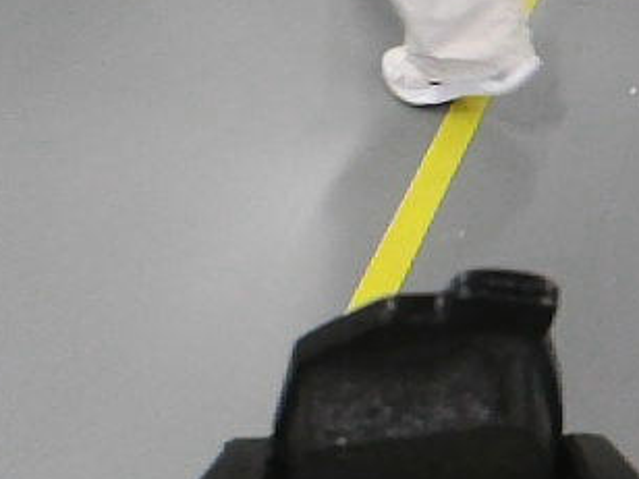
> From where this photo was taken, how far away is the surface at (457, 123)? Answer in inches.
65.9 in.
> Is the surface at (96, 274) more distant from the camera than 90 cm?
yes
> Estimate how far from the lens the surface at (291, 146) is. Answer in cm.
Somewhere near 165.6 cm.
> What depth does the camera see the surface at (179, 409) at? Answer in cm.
Maybe 133.2 cm.
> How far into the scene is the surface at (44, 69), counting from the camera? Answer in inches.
The camera is 71.2 in from the surface at (44, 69).
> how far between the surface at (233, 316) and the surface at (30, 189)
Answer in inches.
My estimate is 16.2 in.
